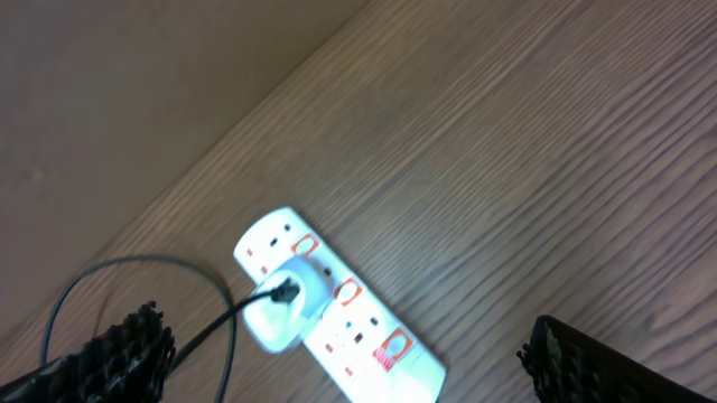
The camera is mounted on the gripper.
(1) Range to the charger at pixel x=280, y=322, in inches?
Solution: About 10.6 inches.
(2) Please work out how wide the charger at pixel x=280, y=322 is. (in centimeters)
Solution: The charger at pixel x=280, y=322: about 5.1 centimeters.
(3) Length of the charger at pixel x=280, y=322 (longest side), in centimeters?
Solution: It's about 7.2 centimeters long.
